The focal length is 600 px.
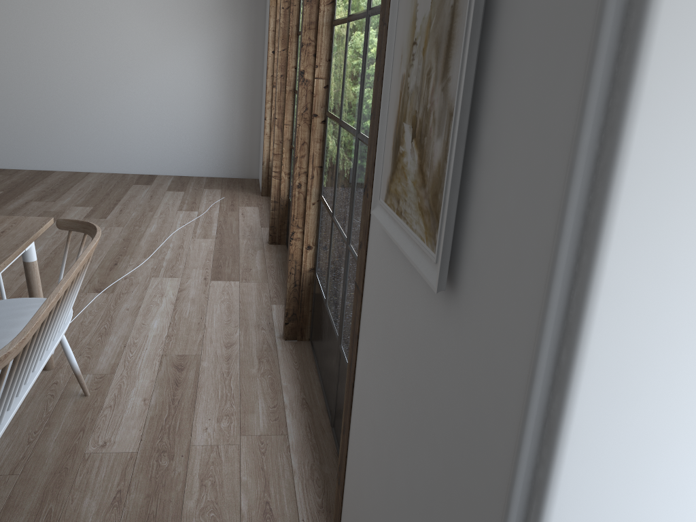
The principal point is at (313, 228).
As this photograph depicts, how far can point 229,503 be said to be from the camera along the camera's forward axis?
6.99 ft

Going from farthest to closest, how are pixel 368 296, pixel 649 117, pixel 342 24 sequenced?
pixel 342 24 > pixel 368 296 > pixel 649 117

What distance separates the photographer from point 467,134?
2.65 ft

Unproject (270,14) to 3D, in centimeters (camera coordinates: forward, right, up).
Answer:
(623, -45, 222)

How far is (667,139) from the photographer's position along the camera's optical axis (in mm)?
505

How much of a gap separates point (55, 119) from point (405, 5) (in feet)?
22.9

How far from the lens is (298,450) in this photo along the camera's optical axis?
2.44m

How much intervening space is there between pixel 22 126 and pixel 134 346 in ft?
16.5

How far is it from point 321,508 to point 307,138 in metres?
1.74

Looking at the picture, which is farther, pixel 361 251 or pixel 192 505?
pixel 192 505

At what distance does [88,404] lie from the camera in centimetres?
266

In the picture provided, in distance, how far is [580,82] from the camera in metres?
0.55

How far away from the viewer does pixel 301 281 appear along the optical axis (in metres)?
3.28

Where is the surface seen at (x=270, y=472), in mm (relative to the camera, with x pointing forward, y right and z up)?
(2307, -160, -934)

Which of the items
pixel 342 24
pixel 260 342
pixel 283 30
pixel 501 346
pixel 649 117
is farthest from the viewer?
pixel 283 30

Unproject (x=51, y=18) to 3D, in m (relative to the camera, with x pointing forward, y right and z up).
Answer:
(6.85, -2.99, 2.41)

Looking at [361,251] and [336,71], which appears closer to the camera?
[361,251]

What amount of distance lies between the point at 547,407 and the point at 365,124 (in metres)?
1.63

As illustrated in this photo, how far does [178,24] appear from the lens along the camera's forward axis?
704cm

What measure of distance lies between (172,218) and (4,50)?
3.22m

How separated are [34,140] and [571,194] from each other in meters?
7.64

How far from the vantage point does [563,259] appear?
1.81 feet

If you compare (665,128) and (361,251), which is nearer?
(665,128)
